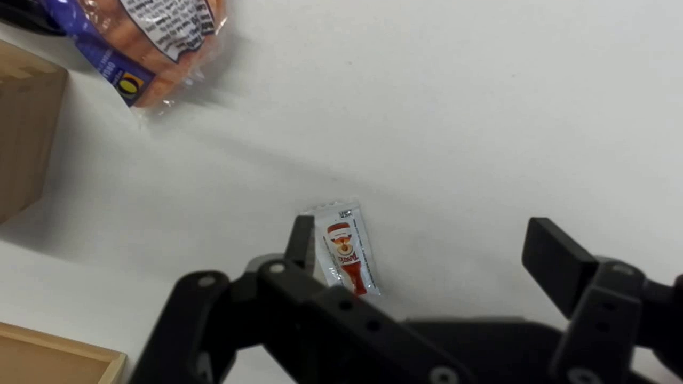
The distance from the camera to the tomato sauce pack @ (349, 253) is 27 centimeters.
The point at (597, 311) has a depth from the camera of 9 centimeters.
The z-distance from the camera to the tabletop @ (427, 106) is 24 centimeters.
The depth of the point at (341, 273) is 28 centimeters.
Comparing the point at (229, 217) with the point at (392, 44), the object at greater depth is the point at (229, 217).
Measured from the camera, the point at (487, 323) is 10 centimeters away.
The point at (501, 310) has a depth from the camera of 31 centimeters.
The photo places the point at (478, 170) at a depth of 26 centimeters.
